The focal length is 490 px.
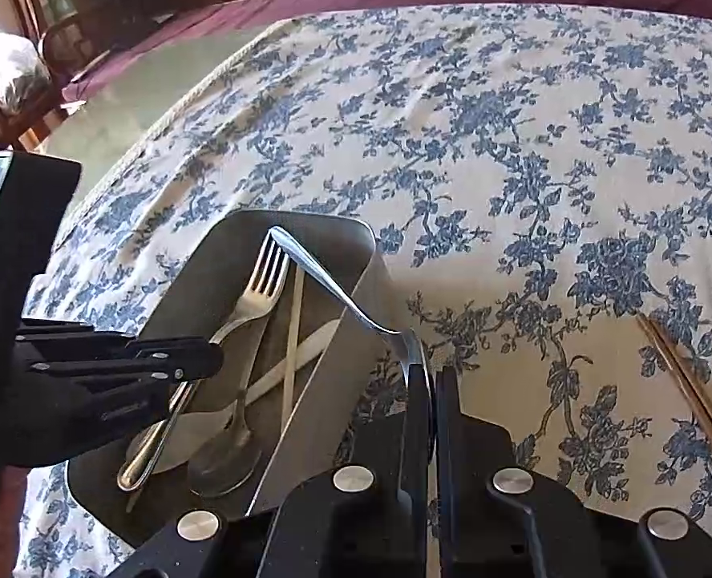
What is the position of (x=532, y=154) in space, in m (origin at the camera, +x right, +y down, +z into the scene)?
(0.133, -0.103, 0.349)

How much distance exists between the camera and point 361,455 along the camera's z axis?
0.090m

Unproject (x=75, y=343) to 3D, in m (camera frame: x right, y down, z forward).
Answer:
(-0.139, 0.028, 0.215)

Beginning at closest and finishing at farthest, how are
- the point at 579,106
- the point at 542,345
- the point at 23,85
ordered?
the point at 542,345
the point at 579,106
the point at 23,85

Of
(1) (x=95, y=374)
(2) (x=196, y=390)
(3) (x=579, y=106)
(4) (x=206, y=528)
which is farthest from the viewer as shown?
(3) (x=579, y=106)

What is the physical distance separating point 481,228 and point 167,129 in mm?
448

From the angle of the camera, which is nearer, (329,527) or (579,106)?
(329,527)

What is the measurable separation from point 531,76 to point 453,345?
1.022 ft

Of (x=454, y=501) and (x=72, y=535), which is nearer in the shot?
(x=454, y=501)

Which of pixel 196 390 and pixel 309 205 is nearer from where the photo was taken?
pixel 196 390

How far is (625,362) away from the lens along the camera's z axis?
230 mm

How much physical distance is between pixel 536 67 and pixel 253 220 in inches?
12.95

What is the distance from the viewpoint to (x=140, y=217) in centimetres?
44.7

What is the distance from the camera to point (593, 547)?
0.059 m

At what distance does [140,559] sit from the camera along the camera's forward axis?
62 mm

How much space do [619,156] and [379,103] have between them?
0.787ft

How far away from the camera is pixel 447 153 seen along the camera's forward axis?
379 mm

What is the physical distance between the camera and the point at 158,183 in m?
0.492

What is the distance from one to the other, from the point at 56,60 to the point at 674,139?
6.118 ft

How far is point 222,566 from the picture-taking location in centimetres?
6.7

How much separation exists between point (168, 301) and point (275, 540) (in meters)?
0.244

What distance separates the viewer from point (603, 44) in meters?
0.444

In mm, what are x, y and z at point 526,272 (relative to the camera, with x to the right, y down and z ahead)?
(103, -10, 287)
